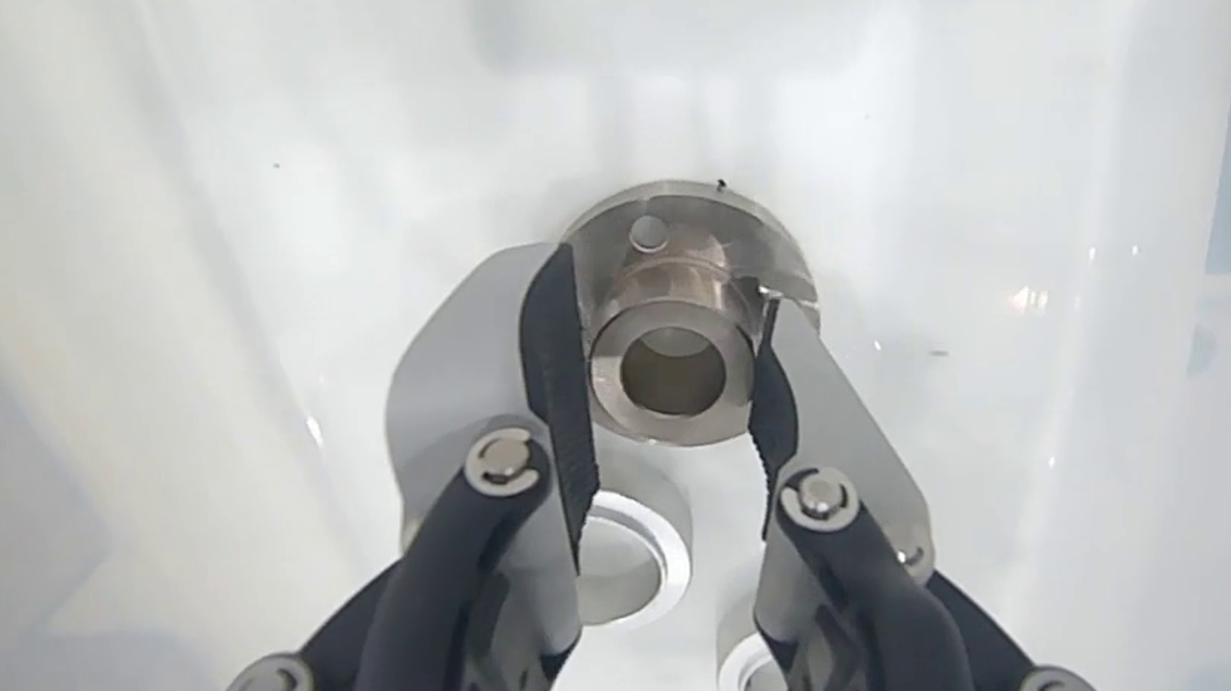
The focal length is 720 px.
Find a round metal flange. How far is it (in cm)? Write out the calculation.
Location: (681, 267)
Opposite edges: (676, 183), (719, 440)
Size in the image = sqrt((719 - 676)^2 + (440 - 183)^2) = 261 px
Physical size: about 4.9 cm
Distance from the camera = focal length * physical size / size in the image = 720 * 4.9 / 261 = 13.5 cm
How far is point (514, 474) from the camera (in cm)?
8.9
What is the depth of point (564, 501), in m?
0.10
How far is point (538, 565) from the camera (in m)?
0.09
